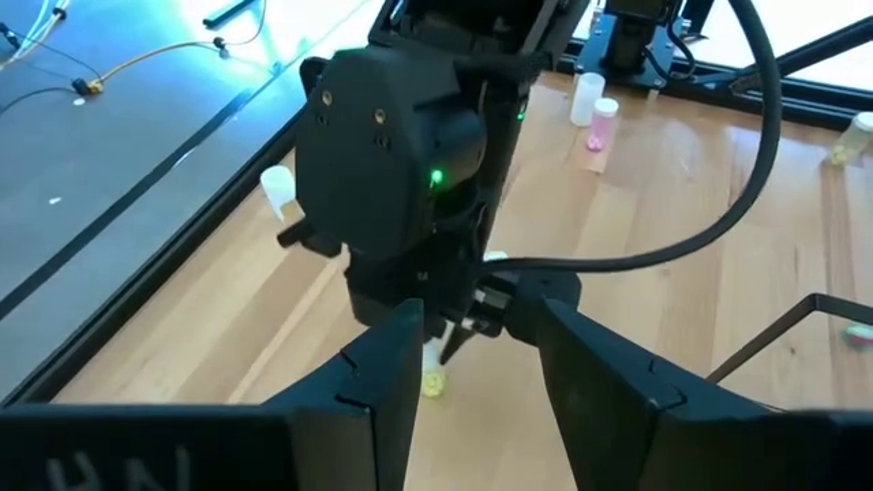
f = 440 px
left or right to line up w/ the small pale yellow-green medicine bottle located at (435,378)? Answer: Left.
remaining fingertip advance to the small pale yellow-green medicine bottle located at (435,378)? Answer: 22.5 centimetres.
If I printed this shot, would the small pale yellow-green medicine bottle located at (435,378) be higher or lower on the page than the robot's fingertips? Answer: Lower.
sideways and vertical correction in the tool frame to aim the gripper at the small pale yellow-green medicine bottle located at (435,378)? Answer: Left by 1.5 centimetres and down by 18.0 centimetres.
